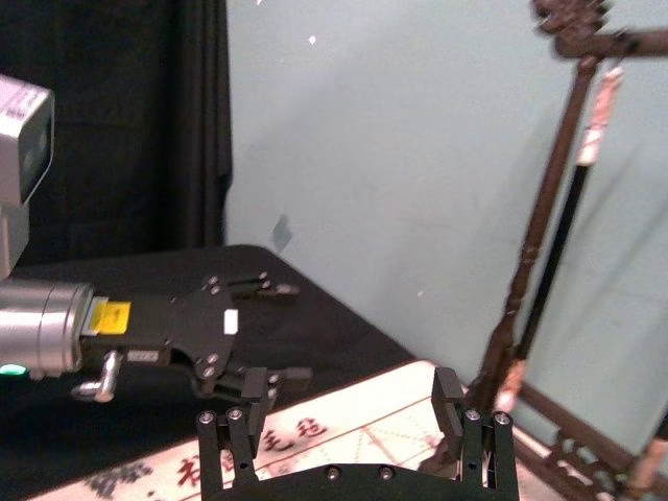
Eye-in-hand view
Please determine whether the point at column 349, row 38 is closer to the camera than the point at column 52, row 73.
Yes.

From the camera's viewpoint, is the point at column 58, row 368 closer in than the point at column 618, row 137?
Yes.

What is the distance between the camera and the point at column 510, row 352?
0.292 m.

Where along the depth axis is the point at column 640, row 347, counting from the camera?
0.328 m.

